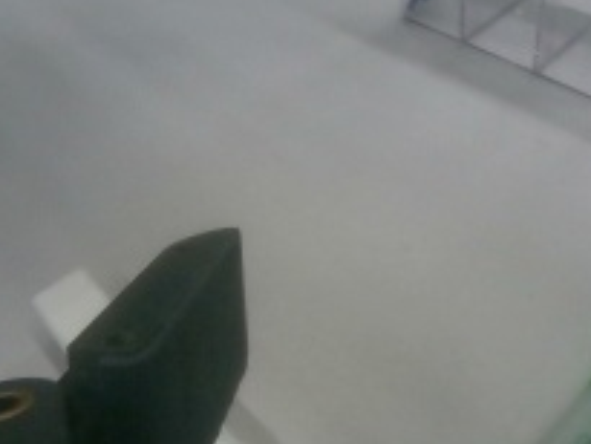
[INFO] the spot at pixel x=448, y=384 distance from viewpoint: 7 inches
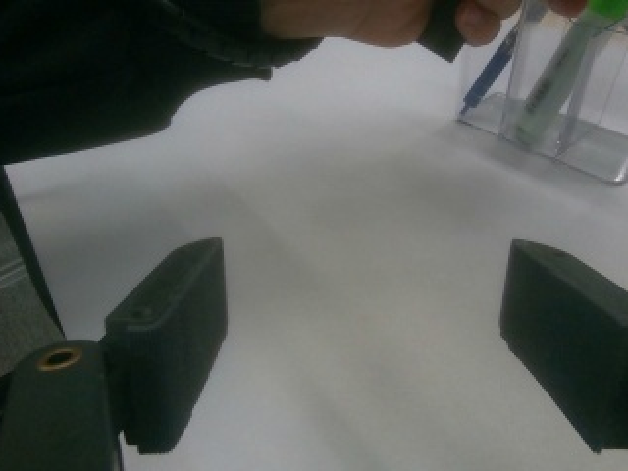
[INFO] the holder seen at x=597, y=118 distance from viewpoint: 9 inches
